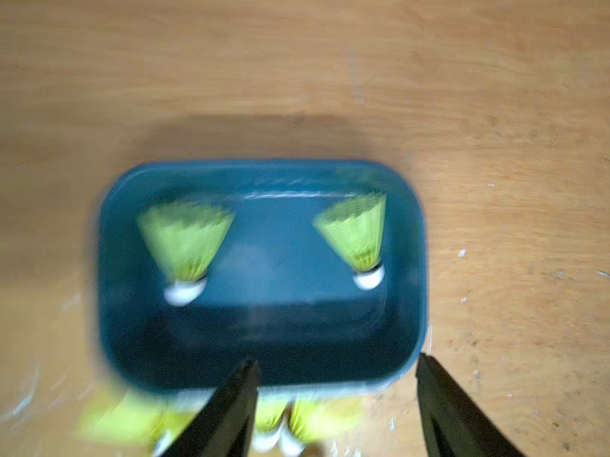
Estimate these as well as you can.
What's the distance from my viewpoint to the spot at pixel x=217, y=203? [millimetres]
I'd say 259 mm.

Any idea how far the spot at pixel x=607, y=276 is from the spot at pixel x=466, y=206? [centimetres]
About 17.5 cm apart.

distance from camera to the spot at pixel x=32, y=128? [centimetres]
About 27.3 cm from the camera.

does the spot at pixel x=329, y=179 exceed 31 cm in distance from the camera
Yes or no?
No.

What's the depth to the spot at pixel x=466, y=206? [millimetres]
Close to 255 mm.

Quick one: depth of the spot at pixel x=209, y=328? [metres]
It's 0.259 m away.

